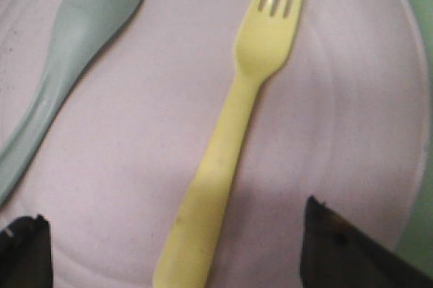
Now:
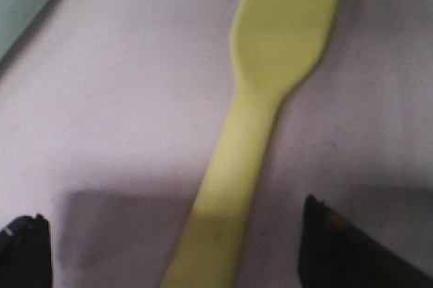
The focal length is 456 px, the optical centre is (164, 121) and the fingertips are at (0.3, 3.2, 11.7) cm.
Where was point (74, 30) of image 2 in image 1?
[138, 40]
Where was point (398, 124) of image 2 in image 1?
[330, 113]
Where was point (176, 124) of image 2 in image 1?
[197, 98]
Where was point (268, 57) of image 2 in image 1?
[254, 58]
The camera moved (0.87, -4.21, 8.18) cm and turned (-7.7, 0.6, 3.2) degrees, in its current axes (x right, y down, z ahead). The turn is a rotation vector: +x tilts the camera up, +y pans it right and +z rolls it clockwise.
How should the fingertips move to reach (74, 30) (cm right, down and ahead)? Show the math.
Match in image 1: (138, 40)
Lens distortion: small
Corrected for the turn = (138, 40) rotated by (7.7, -0.6, -3.2) degrees = (126, -23)
Disparity in y = -23 - 30 = -53 px
Pixels from centre = -23 - 121 = -144 px
Depth = (focal length * move down - pixels from centre * move ahead) / disparity = (456 * (-4.21) - (-144) * 8.18) / (-53) = (-1919.76 - (-1177.92)) / (-53) = -741.84 / (-53) = 14.0 cm
Right of the camera = (x - centre x) * depth / focal length = (74 - 164) * 14.0 / 456 = -2.8 cm
Down from the camera = (y - centre y) * depth / focal length = (30 - 121) * 14.0 / 456 = -2.8 cm
Offset = (right, down, depth) - fingertips = (-2.8, -2.8, 14.0) - (0.3, 3.2, 11.7) = (-3.1, -6.0, 2.3) cm
Would the fingertips close on that exact spot? no
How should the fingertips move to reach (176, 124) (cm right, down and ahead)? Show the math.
Match in image 1: (197, 98)
Lens distortion: small
Corrected for the turn = (197, 98) rotated by (7.7, -0.6, -3.2) degrees = (190, 34)
Disparity in y = 34 - 124 = -90 px
Pixels from centre = 34 - 121 = -87 px
Depth = (focal length * move down - pixels from centre * move ahead) / disparity = (456 * (-4.21) - (-87) * 8.18) / (-90) = (-1919.76 - (-711.66)) / (-90) = -1208.1 / (-90) = 13.4 cm
Right of the camera = (x - centre x) * depth / focal length = (176 - 164) * 13.4 / 456 = 0.4 cm
Down from the camera = (y - centre y) * depth / focal length = (124 - 121) * 13.4 / 456 = 0.1 cm
Offset = (right, down, depth) - fingertips = (0.4, 0.1, 13.4) - (0.3, 3.2, 11.7) = (0.1, -3.1, 1.7) cm
Would the fingertips close on that exact spot? no
